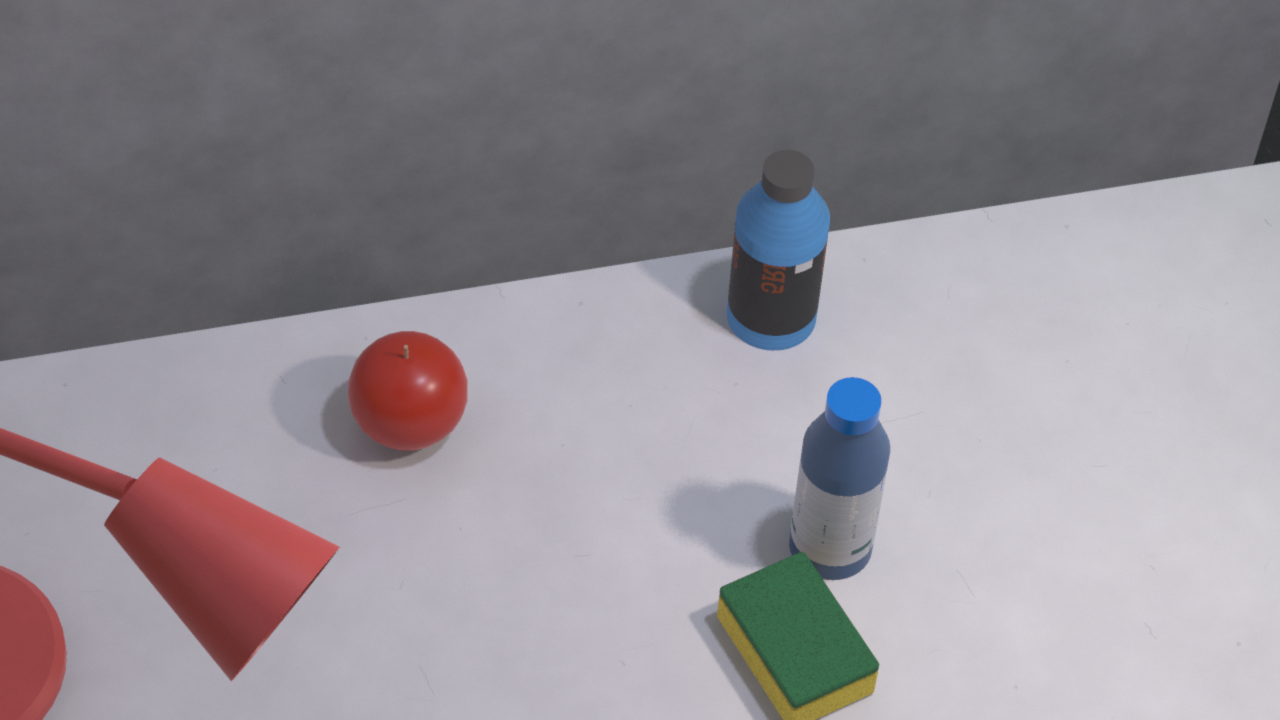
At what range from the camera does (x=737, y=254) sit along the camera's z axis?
1721 mm

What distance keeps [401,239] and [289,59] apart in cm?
23.7

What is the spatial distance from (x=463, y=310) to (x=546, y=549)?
184 mm

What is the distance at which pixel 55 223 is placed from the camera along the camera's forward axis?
7.172ft

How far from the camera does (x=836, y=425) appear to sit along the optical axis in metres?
1.568

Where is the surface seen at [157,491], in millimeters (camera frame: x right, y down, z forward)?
(-217, 59, 1294)

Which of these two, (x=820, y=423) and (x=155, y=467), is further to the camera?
(x=820, y=423)

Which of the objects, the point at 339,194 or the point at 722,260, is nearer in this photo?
the point at 722,260

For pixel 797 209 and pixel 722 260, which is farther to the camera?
pixel 722 260

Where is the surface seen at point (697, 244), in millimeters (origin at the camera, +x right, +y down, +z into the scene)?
(48, -96, 2387)

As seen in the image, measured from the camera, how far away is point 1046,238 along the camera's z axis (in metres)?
1.830

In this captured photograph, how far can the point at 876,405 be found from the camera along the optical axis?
1.566 metres

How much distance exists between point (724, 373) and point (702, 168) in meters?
0.577

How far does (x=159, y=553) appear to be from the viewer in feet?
4.235

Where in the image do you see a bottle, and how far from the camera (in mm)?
(778,255), 1694 mm

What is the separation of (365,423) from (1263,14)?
0.972 meters

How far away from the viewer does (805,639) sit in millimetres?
1607

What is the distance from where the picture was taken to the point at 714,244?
2.392 meters
